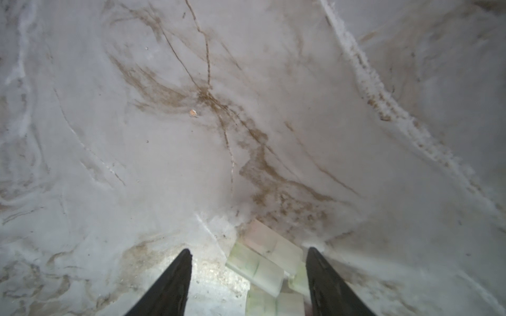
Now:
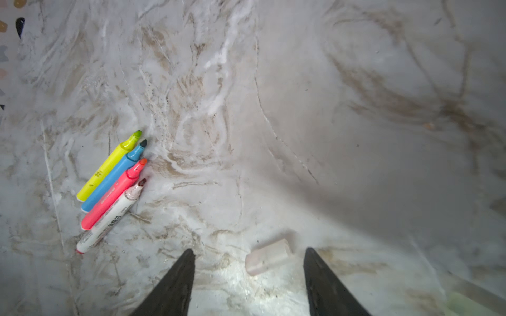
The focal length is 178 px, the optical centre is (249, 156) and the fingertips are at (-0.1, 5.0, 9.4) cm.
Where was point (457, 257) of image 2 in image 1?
[227, 222]
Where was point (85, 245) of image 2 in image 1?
out of view
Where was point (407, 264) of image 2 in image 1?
[198, 238]
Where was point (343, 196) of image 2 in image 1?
[145, 191]
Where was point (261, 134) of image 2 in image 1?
[71, 147]
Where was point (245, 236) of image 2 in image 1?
[77, 253]
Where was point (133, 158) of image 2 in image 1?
out of view
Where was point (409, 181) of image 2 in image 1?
[187, 166]
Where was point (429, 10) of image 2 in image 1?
[176, 5]
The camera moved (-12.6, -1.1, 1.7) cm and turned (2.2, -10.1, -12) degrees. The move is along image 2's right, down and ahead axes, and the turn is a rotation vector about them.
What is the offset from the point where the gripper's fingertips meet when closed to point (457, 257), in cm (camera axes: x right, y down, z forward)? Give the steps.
Same point in image 1: (227, 222)
Lens distortion: small
With the camera's turn undone = (227, 222) rotated by (-2.2, 10.1, 12) degrees = (244, 226)
Disparity in x = 244 - 457 = -213 px
Pixels from centre = 244 - 249 = -5 px
Depth = (focal length * move right - pixels from centre * move ahead) / disparity = (178 * (-12.6) - (-5) * 1.7) / (-213) = (-2242.8 - (-8.5)) / (-213) = -2234.3 / (-213) = 10.5 cm
Right of the camera ≈ 12.3 cm
Down from the camera ≈ 5.6 cm
From the fingertips = (right, down, depth) - fingertips = (12.3, 5.6, 10.5) - (-0.1, 5.0, 9.4) = (12.4, 0.6, 1.1) cm
Between the fingers? no
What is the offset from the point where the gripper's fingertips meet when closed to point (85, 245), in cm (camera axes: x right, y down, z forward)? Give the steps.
Same point in image 1: out of view, so can't triangulate
Depth by eye ≈ 20.8 cm
Right of the camera ≈ -19.2 cm
Down from the camera ≈ 9.8 cm
From the fingertips = (right, down, depth) - fingertips = (-19.2, 9.8, 20.8) - (-0.1, 5.0, 9.4) = (-19.1, 4.8, 11.4) cm
Between the fingers? no
